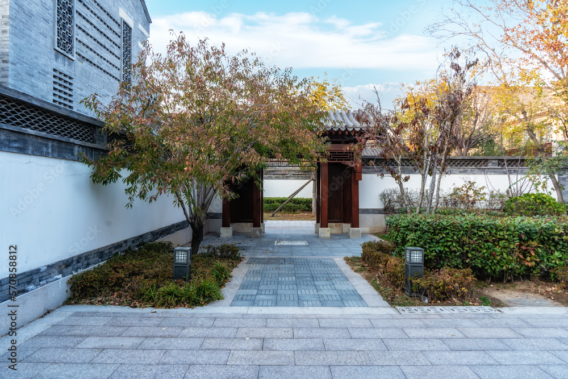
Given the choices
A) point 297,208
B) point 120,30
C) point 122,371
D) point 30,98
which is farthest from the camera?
point 297,208

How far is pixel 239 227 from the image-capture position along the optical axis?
41.1 feet

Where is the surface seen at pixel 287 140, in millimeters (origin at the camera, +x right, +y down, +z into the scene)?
(65, -1032, 6719)

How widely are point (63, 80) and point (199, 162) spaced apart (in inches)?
241

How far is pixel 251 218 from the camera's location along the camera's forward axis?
41.1 feet

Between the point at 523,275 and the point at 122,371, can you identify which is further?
the point at 523,275

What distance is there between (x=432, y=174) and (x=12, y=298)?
297 inches

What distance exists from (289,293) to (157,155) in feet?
11.2

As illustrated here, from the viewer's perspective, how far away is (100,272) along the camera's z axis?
5.07m

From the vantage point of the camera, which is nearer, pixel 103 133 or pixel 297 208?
pixel 103 133

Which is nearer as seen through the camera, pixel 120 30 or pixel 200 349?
pixel 200 349

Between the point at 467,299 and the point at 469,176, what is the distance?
8791 millimetres

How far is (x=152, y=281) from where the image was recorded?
515 cm

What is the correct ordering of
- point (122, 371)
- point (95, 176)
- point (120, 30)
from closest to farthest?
point (122, 371)
point (95, 176)
point (120, 30)

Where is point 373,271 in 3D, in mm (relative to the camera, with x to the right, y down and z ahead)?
(1853, 1694, 6660)

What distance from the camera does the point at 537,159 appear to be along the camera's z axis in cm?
1069

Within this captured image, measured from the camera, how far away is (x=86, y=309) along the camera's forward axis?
460cm

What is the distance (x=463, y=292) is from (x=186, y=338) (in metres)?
4.13

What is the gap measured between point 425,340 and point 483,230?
8.74 feet

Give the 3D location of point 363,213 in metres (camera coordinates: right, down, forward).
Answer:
(3.05, 0.92, 12.37)

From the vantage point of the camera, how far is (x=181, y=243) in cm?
989

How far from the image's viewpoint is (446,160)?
6.88m

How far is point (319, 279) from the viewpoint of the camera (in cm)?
629
